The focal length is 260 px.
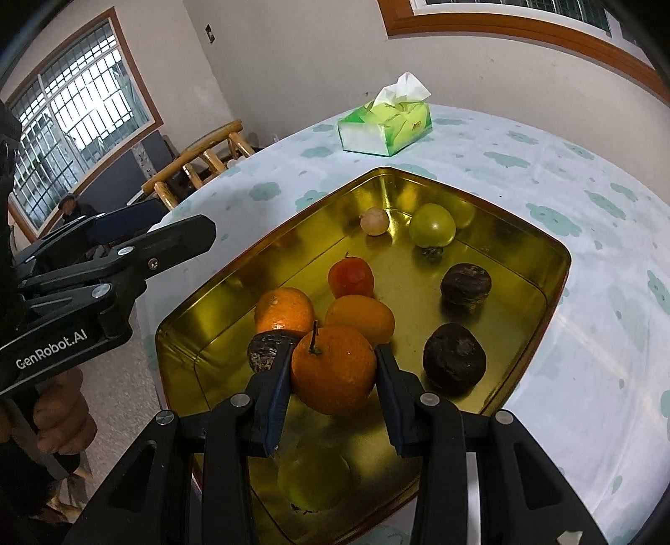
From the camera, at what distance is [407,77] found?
286 millimetres

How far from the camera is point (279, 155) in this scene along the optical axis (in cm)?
43.5

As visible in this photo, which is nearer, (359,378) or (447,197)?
(359,378)

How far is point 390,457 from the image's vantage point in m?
0.115

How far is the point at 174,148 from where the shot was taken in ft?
6.386

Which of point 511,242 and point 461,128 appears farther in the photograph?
point 461,128

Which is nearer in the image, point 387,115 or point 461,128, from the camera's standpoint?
point 387,115

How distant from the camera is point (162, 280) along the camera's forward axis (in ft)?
0.926

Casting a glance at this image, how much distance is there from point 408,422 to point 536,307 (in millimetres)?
141

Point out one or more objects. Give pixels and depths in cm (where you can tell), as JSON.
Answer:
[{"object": "gold metal tray", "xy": [557, 268]}, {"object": "stem", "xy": [312, 347], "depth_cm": 9.9}, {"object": "red tomato", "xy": [351, 276], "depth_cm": 16.8}, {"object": "green tissue pack", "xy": [385, 125], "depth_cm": 29.2}, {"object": "green fruit", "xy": [432, 224], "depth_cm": 17.8}]

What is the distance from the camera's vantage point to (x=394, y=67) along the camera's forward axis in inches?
25.91

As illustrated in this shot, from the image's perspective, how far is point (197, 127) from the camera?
1.982 meters

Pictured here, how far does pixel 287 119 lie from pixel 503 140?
5.081 feet

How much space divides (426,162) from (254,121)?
2.157 metres

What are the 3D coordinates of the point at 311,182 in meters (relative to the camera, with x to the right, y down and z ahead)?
(-0.029, -0.138, 0.326)

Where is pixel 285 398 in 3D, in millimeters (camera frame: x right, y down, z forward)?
(-18, 43, 90)

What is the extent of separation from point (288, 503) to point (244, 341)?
4.89 inches

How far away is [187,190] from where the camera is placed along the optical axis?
1640 millimetres
